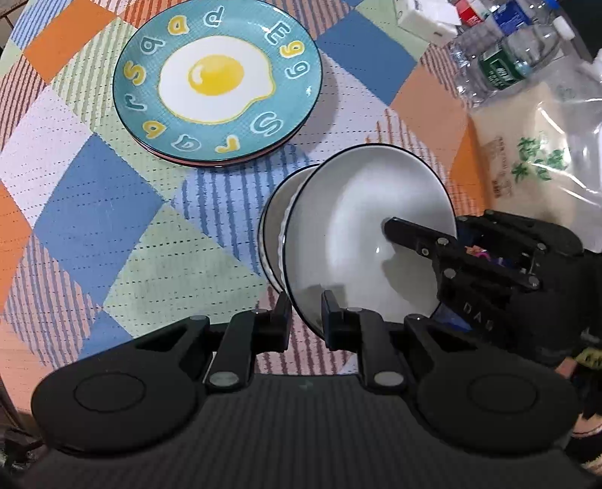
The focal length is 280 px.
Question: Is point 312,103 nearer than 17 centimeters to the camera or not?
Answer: Nope.

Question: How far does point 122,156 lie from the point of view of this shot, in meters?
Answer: 0.230 meters.

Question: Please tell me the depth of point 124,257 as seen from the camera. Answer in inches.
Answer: 8.9 inches.

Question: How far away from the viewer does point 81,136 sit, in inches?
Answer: 8.5 inches.

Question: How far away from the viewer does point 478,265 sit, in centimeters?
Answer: 13.3 centimeters.

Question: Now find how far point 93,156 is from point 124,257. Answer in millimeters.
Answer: 110 millimeters.

